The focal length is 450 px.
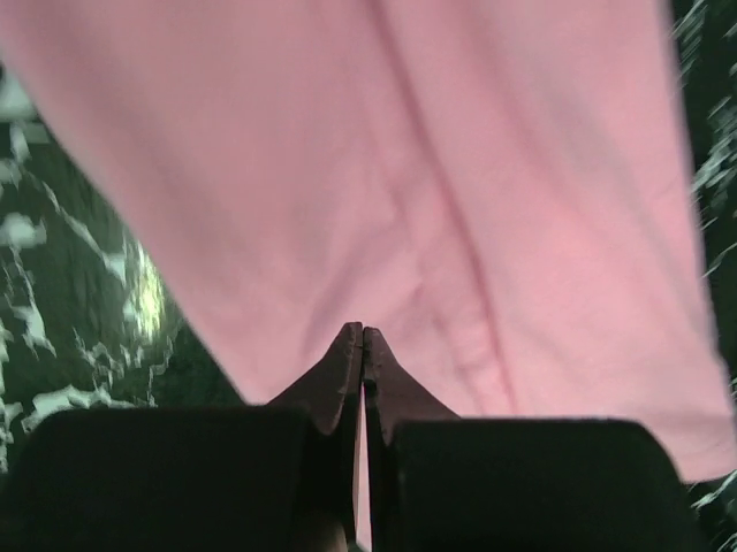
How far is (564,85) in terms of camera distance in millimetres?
189

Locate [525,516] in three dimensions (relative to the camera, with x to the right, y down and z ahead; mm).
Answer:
(11, 16, 30)

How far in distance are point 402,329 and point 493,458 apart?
18.7cm

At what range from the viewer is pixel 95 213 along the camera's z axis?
6.78 inches

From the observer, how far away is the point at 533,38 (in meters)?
0.179

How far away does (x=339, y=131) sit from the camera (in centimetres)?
18.1

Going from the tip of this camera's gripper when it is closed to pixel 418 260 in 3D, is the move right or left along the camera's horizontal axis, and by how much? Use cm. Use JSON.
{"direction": "right", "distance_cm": 2.4}

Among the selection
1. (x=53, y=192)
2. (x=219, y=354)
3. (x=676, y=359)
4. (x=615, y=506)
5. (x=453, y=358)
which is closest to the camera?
(x=615, y=506)

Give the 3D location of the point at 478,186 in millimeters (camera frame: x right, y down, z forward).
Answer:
(48, -42, 199)

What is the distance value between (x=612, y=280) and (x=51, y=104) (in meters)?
0.259

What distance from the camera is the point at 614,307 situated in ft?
0.795

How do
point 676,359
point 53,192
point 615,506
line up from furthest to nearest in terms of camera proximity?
point 676,359
point 53,192
point 615,506

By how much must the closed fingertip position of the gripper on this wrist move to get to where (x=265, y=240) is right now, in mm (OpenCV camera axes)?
(-43, -36, 42)

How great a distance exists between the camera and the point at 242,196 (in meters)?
0.182

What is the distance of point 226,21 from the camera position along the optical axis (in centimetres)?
15.9

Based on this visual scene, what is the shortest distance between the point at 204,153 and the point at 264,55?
0.043 metres

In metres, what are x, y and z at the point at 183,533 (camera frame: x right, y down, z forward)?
(-0.012, 0.017, 0.029)

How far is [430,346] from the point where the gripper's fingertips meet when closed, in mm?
85

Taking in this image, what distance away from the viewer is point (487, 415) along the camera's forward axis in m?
0.253

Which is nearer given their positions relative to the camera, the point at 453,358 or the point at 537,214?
the point at 537,214

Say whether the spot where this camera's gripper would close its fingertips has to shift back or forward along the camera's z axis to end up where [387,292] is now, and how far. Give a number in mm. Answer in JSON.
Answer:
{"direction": "forward", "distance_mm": 60}

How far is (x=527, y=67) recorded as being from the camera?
0.183 metres

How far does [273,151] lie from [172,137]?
38 mm

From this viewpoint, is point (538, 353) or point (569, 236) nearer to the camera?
point (569, 236)

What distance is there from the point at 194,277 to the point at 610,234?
0.199m

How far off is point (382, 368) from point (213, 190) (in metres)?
0.115

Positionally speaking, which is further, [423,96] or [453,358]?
[453,358]
